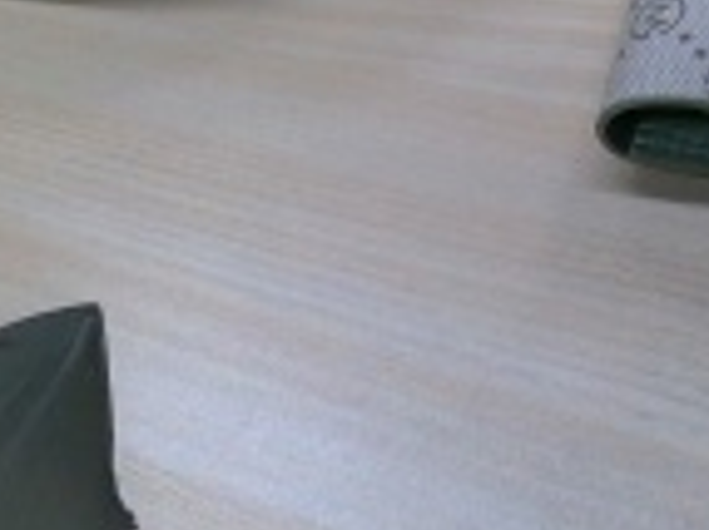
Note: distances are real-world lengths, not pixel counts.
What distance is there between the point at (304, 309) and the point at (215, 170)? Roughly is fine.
The distance is about 4 cm.

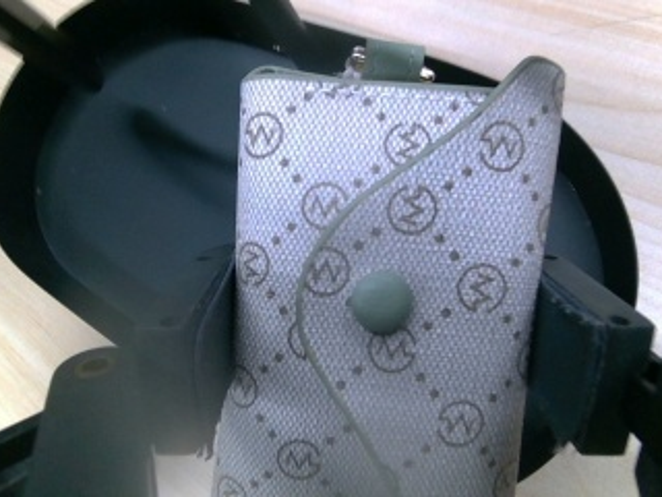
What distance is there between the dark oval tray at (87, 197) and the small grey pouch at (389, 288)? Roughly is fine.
The distance is about 22 cm.

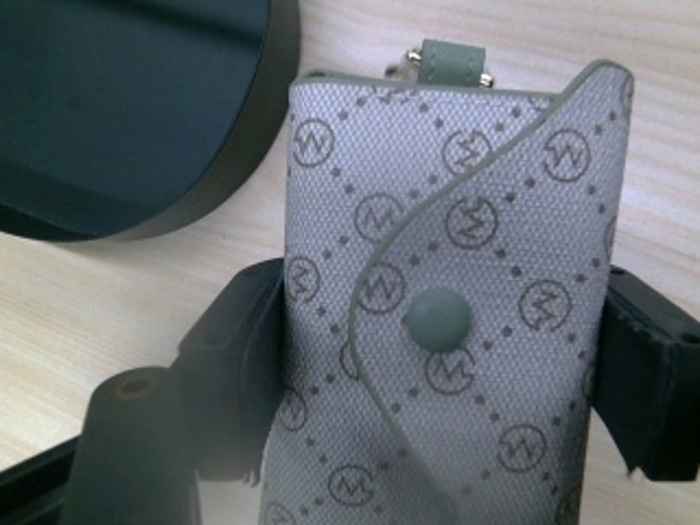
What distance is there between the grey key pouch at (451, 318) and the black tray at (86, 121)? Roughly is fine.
The distance is about 18 cm.

